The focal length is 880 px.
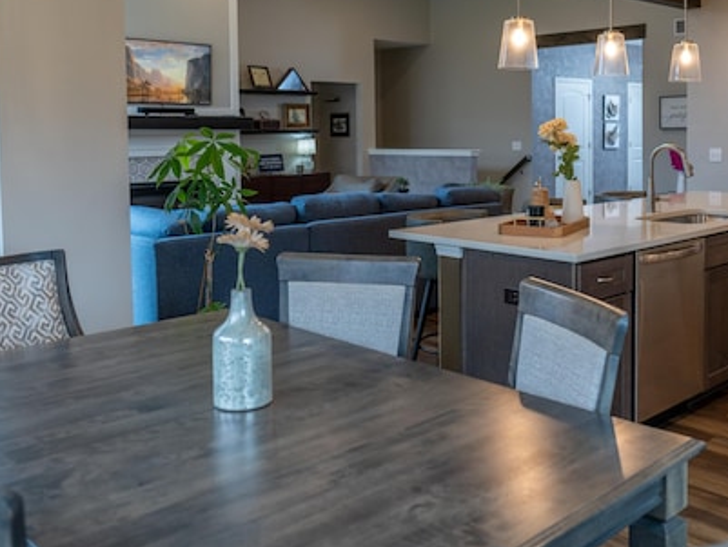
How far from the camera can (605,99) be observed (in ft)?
36.2

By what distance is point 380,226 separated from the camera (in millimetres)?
5876

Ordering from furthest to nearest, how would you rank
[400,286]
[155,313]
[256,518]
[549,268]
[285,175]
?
[285,175] → [155,313] → [549,268] → [400,286] → [256,518]

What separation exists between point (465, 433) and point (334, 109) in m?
10.4

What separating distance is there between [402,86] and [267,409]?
10887 mm

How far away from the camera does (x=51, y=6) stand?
11.2 feet

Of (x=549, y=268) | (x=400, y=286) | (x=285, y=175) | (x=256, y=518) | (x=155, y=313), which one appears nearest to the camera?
(x=256, y=518)

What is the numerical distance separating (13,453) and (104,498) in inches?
12.0

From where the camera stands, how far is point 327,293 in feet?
8.30

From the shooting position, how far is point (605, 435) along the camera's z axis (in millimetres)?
1584

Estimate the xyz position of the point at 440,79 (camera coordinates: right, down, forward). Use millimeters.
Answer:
(1008, -2564, 11605)

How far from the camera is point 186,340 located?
7.90 feet

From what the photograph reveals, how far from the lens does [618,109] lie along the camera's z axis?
11.1m

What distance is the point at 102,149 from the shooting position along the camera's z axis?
3.60 meters

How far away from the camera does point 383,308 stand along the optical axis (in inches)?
96.9

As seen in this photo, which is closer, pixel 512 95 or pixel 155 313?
pixel 155 313

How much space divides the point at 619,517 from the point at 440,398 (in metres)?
0.55

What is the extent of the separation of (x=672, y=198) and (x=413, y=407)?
412 cm

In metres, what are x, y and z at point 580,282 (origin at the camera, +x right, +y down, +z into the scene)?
(0.81, 0.03, 3.27)

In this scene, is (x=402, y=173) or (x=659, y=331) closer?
(x=659, y=331)

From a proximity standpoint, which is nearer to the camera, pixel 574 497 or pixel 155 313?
pixel 574 497

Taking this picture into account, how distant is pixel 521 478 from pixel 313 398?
0.59 m

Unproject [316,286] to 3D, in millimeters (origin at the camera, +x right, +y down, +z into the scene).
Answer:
(-133, 36, 2543)
